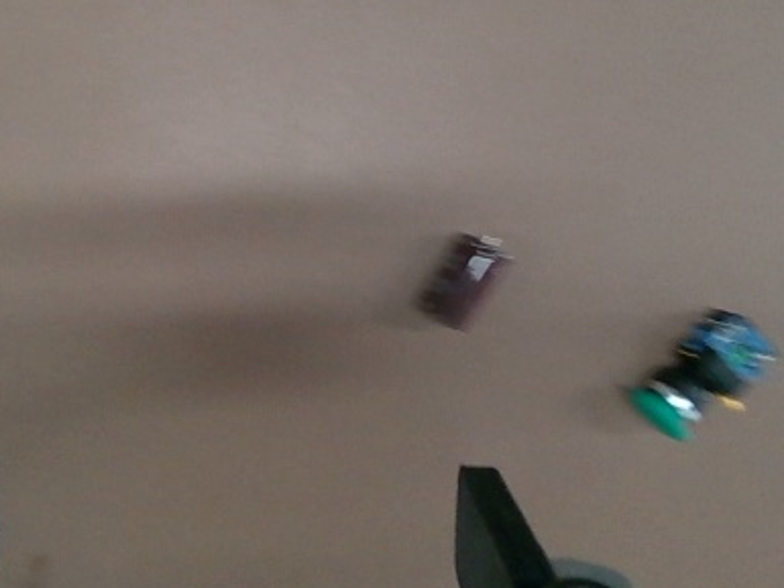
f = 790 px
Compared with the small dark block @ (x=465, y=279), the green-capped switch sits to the right in the photo.
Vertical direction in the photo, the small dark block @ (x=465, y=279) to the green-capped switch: down.
